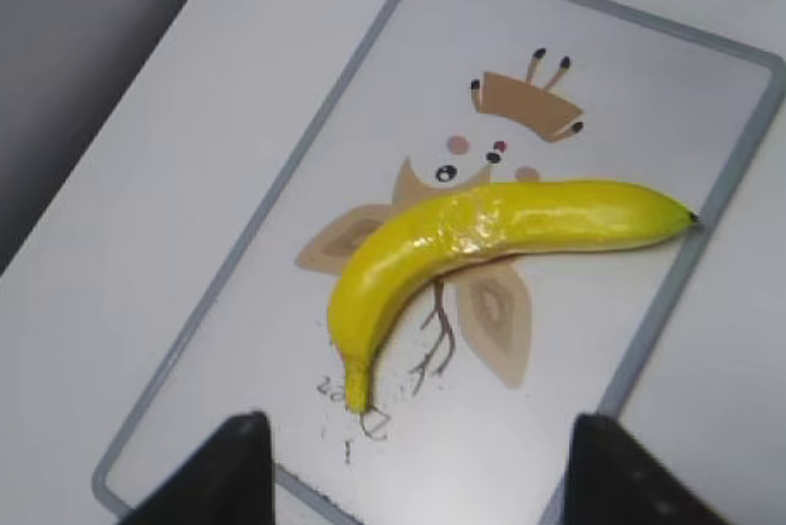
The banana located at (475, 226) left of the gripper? nope
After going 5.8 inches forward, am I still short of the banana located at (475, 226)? yep
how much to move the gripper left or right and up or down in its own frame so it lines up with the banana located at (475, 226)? right by 1.2 inches; down by 2.1 inches
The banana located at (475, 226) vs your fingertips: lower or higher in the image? higher
